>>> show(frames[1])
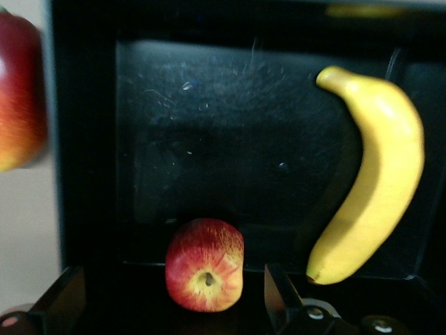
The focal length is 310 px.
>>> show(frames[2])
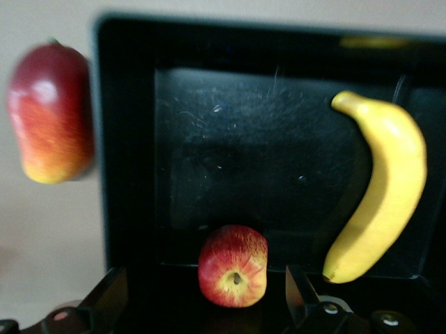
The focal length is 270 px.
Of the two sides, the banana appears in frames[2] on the right.
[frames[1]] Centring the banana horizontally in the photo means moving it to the left.
